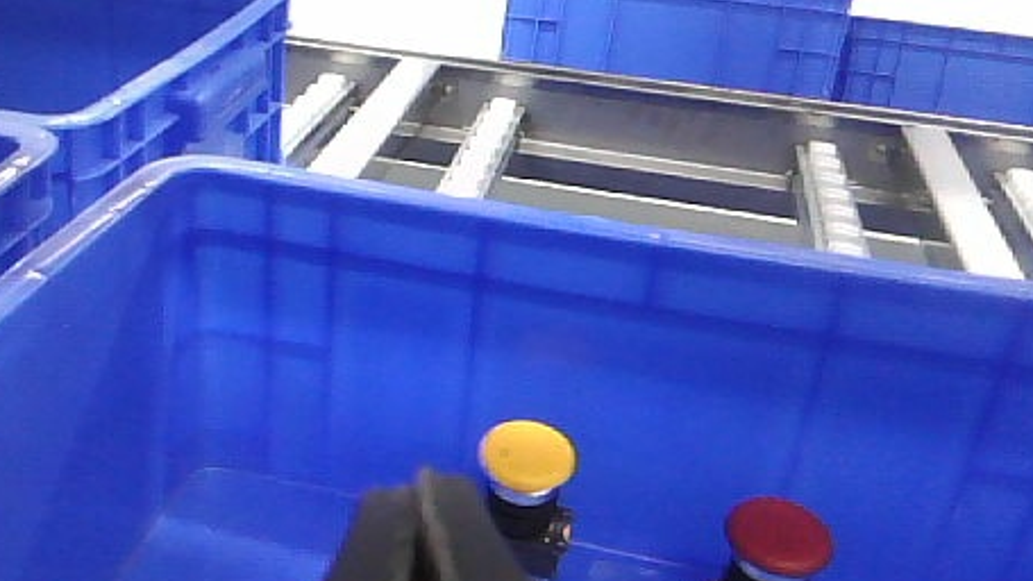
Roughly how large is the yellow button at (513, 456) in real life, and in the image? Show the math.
True size ~ 3.6 cm
Edge pixels: (480, 456), (575, 456)
Size in pixels = 575 - 480 = 95 px
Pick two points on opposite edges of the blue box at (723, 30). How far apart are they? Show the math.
True size ~ 32.8 cm
Edge pixels: (509, 5), (841, 44)
Size in pixels = sqrt((841 - 509)**2 + (44 - 5)**2) = 334 px
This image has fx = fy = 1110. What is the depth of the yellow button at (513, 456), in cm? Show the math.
Distance = focal length * true size / size in pixels = 1110 * 3.6 / 95 = 42.1 cm
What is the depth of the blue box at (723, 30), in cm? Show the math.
Distance = focal length * true size / size in pixels = 1110 * 32.8 / 334 = 109.0 cm
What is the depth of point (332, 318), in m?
0.463
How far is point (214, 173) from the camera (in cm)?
44.7
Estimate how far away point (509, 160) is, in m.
0.971
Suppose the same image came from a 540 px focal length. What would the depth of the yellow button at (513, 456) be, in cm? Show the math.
Distance = focal length * true size / size in pixels = 540 * 3.6 / 95 = 20.5 cm
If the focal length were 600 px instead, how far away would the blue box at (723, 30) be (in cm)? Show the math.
Distance = focal length * true size / size in pixels = 600 * 32.8 / 334 = 58.9 cm
